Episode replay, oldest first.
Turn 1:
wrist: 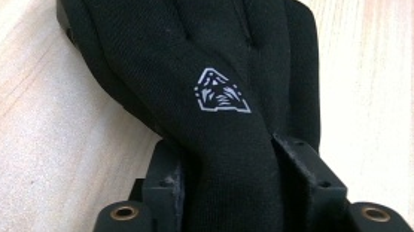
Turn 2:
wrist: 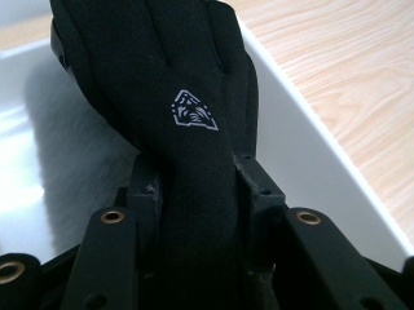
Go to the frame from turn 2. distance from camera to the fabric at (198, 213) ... 8.1 cm
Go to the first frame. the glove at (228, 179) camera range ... 8.0 cm
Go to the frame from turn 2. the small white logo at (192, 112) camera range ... 9.2 cm
